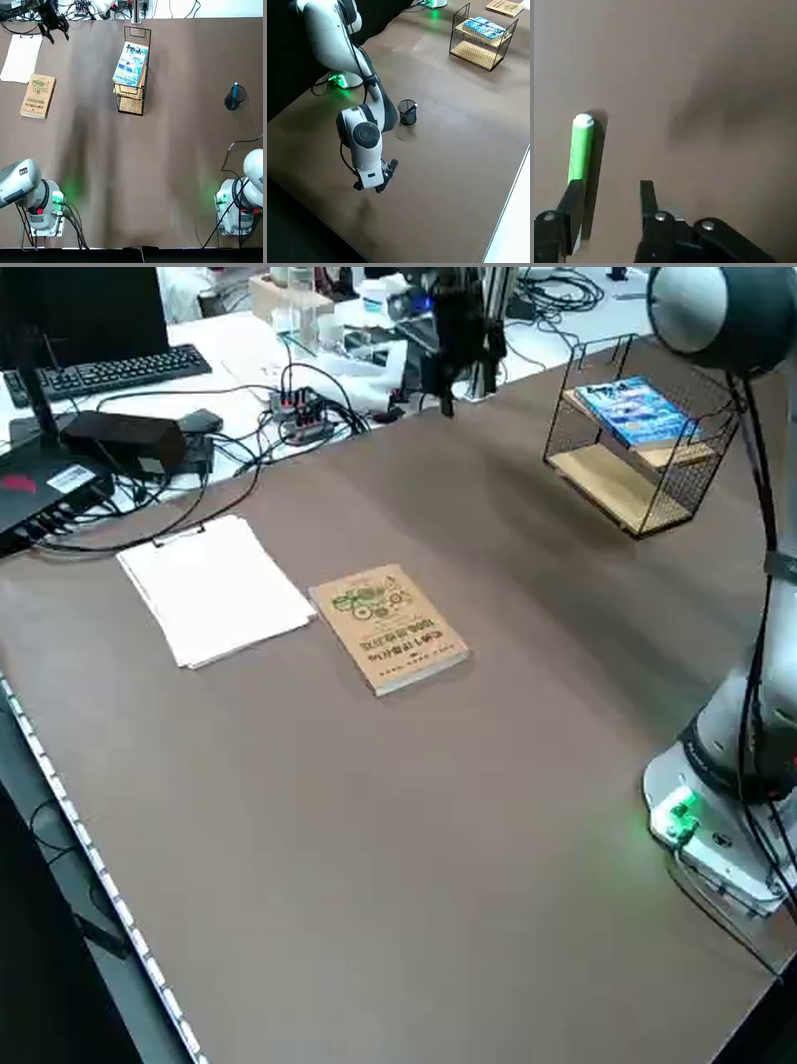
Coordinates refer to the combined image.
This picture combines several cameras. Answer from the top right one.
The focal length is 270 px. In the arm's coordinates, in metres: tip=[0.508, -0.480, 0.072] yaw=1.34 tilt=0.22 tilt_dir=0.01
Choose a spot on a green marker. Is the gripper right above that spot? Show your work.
Green marker: pixel (581, 153)
Spot straight below the gripper: (612, 139)
Offset right in the picture ≈ -0.024 m
Offset up in the picture ≈ -0.005 m
Picture right, in the arm's axes = (cos(yaw), sin(yaw)) = (cos(1.34), sin(1.34)) = (0.229, 0.973)
Picture up, in the arm's axes = (-sin(yaw), cos(yaw)) = (-0.973, 0.229)
Move = offset right * picture right + offset up * picture up = -0.024 * (0.229, 0.973) + (-0.005) * (-0.973, 0.229) = (-0.001, -0.024) m
Goal = tip + move = (0.508, -0.480) + (-0.001, -0.024) = (0.507, -0.504) m
Length of the move = sqrt((-0.001)^2 + (-0.024)^2) = 0.024 m
Lined up (within 0.02 m)? 0.024 >= 0.02, so no
